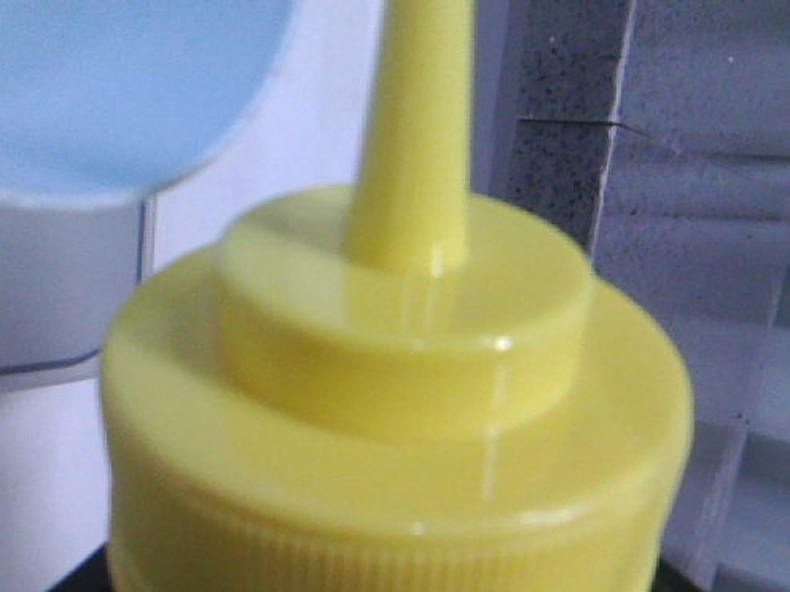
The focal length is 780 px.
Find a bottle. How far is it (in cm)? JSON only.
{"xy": [397, 430], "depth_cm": 6.9}
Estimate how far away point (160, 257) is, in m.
0.248
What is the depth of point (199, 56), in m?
0.103
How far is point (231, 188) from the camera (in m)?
0.270
